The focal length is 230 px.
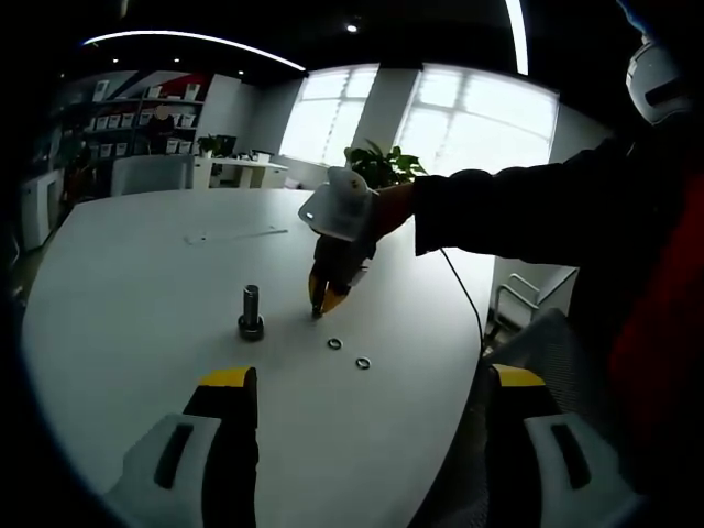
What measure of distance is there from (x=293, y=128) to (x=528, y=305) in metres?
4.269

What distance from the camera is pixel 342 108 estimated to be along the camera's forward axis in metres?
2.882

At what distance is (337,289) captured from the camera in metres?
0.313

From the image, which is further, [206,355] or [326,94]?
[326,94]

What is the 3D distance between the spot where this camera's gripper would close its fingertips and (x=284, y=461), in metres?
0.130

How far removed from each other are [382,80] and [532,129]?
2.004 m

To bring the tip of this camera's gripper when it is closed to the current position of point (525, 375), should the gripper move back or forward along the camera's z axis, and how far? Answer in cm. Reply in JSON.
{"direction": "back", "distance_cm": 3.4}

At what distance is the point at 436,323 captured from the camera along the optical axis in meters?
0.436

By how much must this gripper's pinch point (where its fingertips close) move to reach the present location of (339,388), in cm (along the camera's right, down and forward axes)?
(-3.2, 7.6, 12.3)

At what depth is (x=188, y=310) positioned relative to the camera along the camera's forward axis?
25.0cm

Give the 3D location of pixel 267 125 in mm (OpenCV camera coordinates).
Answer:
(-1923, -2865, 3703)

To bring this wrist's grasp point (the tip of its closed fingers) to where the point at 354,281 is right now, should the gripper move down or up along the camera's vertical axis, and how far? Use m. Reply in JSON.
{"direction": "up", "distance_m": 0.044}

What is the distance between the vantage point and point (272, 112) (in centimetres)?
359.0

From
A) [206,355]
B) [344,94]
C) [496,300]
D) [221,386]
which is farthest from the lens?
[344,94]

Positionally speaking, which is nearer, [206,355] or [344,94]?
[206,355]

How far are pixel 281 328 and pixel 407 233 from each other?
3.142ft

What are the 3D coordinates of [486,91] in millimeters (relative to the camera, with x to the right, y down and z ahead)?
(1372, -1998, 1767)

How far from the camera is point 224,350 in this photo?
224 mm

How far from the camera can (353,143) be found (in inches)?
109.47

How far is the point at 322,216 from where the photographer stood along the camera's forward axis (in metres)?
0.239

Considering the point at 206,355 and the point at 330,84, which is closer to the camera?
the point at 206,355

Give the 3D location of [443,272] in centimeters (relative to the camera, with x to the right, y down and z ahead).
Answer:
(27.0, 0.8, 76.1)

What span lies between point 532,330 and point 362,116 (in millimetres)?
3202

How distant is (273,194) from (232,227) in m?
0.599

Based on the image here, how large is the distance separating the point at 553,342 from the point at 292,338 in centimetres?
37.1

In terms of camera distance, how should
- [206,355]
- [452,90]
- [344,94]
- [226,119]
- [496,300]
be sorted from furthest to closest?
[226,119] > [344,94] > [452,90] > [496,300] > [206,355]

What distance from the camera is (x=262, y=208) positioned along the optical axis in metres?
0.794
